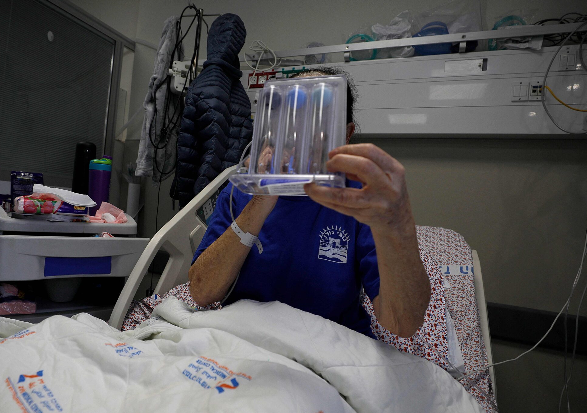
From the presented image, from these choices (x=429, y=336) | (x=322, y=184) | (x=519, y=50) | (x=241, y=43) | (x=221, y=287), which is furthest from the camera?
(x=241, y=43)

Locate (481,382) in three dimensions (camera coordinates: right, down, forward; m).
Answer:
(0.55, 0.51, 1.09)

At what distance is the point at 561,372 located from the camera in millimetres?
1733

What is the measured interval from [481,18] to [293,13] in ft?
3.65

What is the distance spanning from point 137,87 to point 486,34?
92.2 inches

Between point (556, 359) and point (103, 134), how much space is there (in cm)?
294

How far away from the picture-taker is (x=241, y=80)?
2.42 metres

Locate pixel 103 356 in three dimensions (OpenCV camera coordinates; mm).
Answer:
(-309, 244, 612)

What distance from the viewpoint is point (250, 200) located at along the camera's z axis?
2.96 ft

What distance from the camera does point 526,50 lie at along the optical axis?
1741 millimetres

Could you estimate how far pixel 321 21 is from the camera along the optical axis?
2339mm

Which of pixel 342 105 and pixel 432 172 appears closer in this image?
pixel 342 105

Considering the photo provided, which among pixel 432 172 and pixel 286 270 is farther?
pixel 432 172

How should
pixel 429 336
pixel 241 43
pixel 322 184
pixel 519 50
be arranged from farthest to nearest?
pixel 241 43 → pixel 519 50 → pixel 429 336 → pixel 322 184

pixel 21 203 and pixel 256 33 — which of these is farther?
pixel 256 33

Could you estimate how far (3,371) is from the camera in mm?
568

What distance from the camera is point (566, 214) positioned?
176cm

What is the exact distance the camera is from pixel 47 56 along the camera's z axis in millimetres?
2233

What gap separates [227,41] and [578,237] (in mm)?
2003

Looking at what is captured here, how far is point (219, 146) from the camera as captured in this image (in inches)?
80.0

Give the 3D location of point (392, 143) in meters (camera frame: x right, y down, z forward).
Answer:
(0.55, -0.35, 2.10)

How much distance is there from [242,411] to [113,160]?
269 cm

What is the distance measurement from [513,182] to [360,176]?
1.70m
